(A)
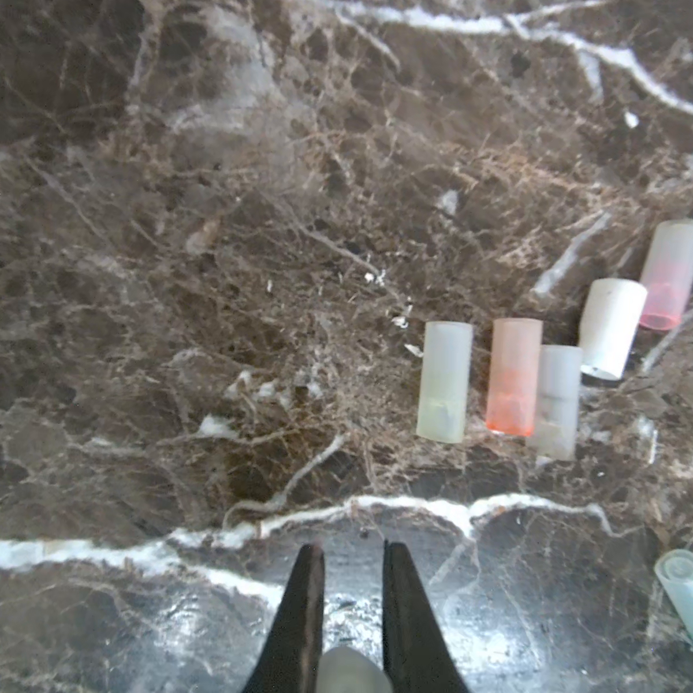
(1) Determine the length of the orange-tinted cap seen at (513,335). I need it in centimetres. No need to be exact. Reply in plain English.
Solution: Roughly 4 centimetres at its longest.
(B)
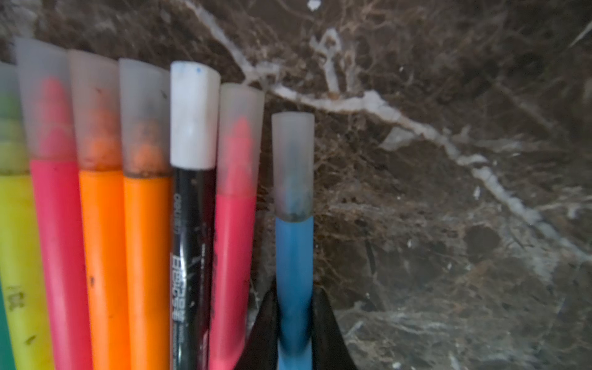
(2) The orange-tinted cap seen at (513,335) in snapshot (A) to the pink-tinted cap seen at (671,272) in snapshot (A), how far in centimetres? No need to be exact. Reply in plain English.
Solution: About 7 centimetres.
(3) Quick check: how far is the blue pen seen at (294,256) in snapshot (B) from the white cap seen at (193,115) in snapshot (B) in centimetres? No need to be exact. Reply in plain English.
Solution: It comes to 6 centimetres.
